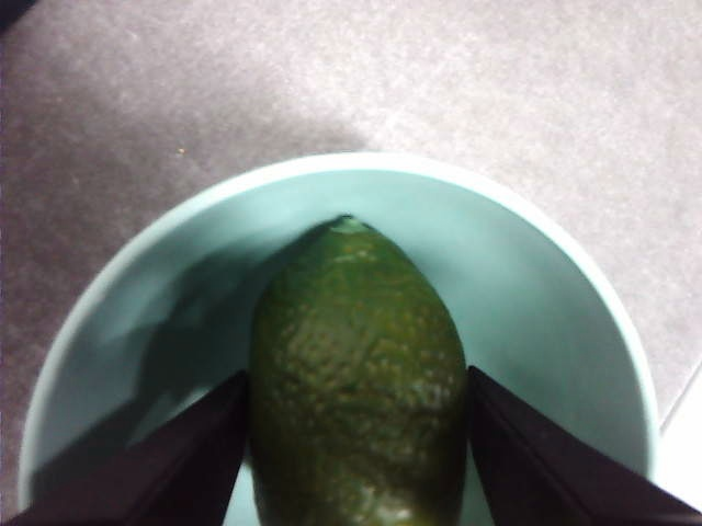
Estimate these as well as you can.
Question: For this image, determine the depth of the dark green avocado @ (357,374). Roughly is fine.
Answer: Approximately 0.09 m.

Question: What's the planar correction from the current tool axis to the dark green avocado @ (357,374)? Roughly is fine.
Answer: Left 0.00 m, then up 0.02 m.

